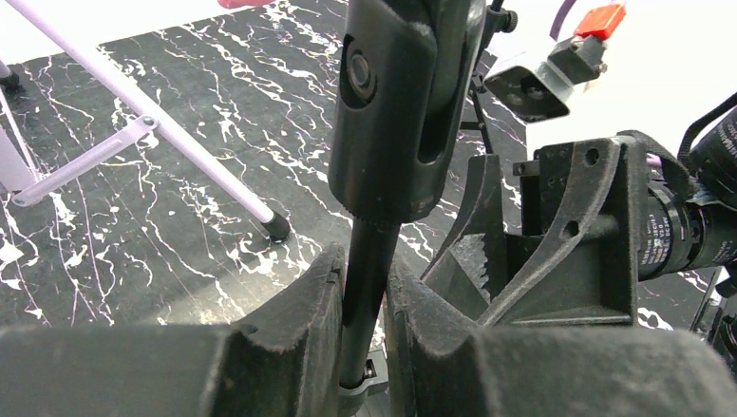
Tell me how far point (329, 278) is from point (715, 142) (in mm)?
213

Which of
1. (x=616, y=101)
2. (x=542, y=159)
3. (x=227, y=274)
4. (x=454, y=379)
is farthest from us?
(x=616, y=101)

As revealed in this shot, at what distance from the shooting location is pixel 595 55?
0.20 meters

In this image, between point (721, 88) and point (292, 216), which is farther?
point (721, 88)

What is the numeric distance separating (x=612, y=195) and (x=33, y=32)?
0.61 metres

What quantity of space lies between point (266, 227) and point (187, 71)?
0.27m

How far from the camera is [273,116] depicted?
487 millimetres

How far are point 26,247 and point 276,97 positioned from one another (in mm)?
296

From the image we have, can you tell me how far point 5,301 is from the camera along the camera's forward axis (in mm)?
304

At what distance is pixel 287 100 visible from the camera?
1.674ft

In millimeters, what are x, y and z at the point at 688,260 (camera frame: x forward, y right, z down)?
(220, 173, 28)

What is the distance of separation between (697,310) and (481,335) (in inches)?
20.64

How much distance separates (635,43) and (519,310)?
0.59 metres

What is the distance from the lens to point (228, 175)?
323 mm

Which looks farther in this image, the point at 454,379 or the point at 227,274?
the point at 227,274

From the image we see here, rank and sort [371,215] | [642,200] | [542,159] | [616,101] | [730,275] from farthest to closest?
[616,101]
[730,275]
[542,159]
[642,200]
[371,215]

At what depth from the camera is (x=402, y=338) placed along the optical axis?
0.07 metres

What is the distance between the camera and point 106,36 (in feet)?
1.71

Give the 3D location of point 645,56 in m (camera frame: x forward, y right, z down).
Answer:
(0.577, 0.396, -0.217)

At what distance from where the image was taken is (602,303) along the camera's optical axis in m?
0.17

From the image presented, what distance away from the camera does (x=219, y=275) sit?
0.35 meters

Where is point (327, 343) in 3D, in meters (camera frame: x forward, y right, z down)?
(0.076, -0.008, 0.025)
